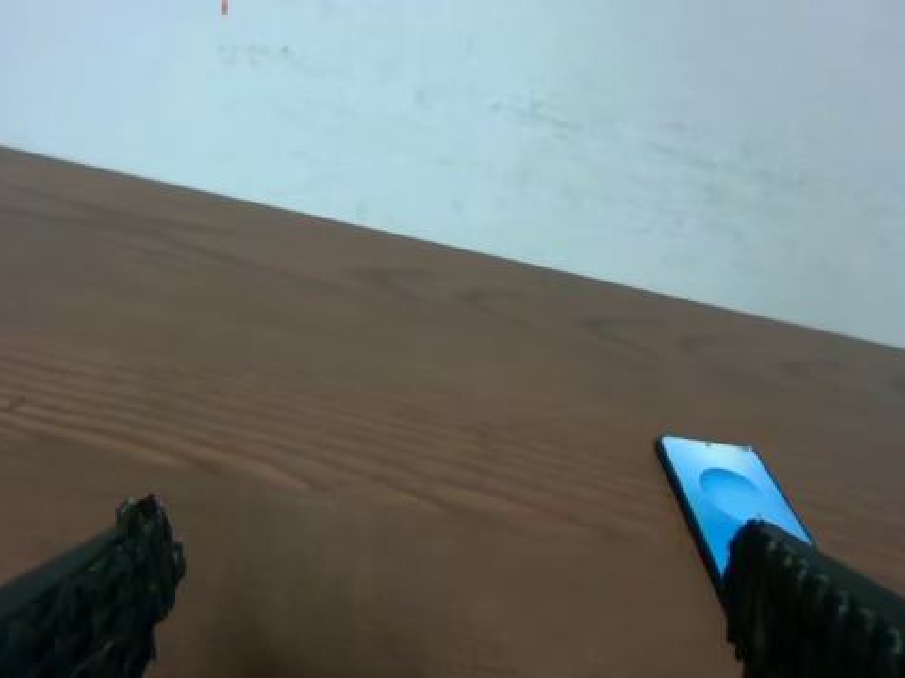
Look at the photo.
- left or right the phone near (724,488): Right.
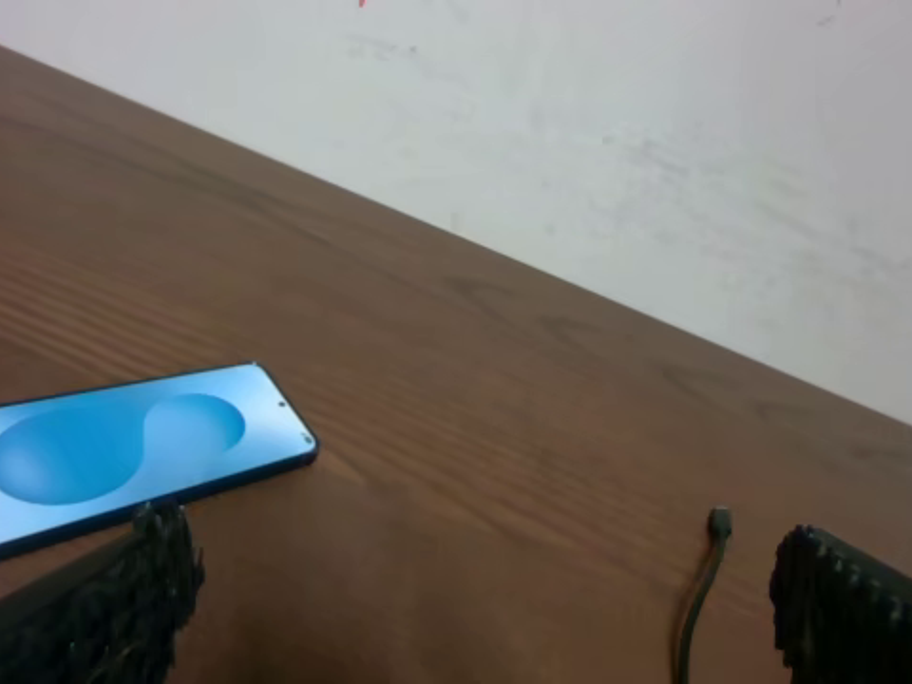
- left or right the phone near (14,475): Left.
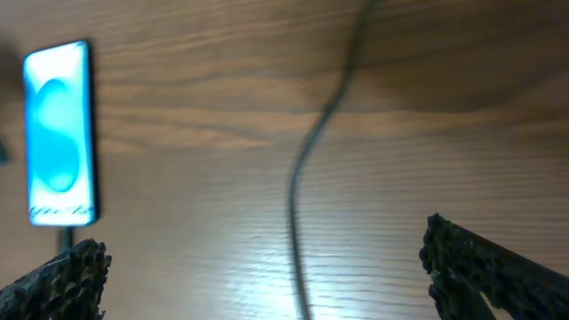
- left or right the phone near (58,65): Left.
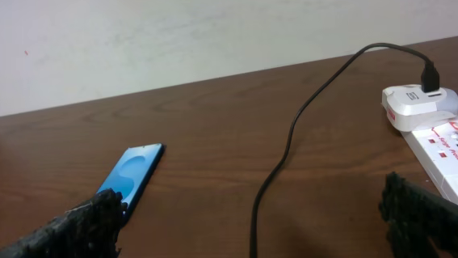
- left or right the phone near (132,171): Left.
